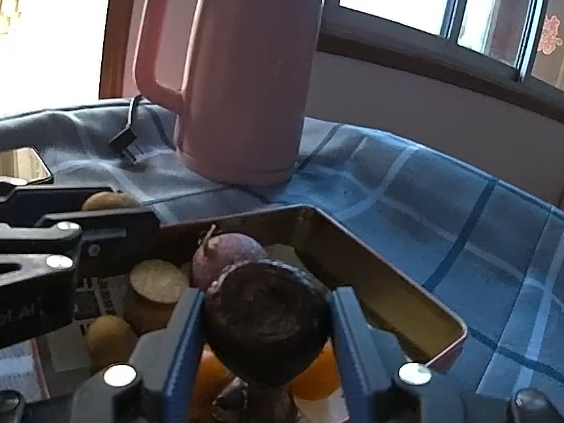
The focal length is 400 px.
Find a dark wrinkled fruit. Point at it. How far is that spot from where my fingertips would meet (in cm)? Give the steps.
Where the fingertips would meet: at (267, 307), depth ≈ 12.9 cm
Dark wrinkled fruit: at (267, 314), depth ≈ 10.8 cm
Forward = object depth - fingertip depth = 10.8 - 12.9 = -2.1 cm
Right of the fingertips ≈ 0.0 cm
Down from the fingertips ≈ -0.4 cm
Straight-line distance = sqrt(forward^2 + right^2 + down^2) = sqrt((-2.1)^2 + 0.0^2 + (-0.4)^2) = 2.1 cm
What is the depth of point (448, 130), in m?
1.431
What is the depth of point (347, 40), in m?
1.142
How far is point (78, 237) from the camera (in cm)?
11.5
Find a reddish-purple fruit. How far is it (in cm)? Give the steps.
Pixel: (223, 250)
Edges: (191, 271), (251, 237)
Span in the image = sqrt((251 - 191)^2 + (271 - 237)^2) = 69 px
Real span ≈ 3.8 cm
Depth = focal length * real span / span in the image = 400 * 3.8 / 69 = 22.0 cm
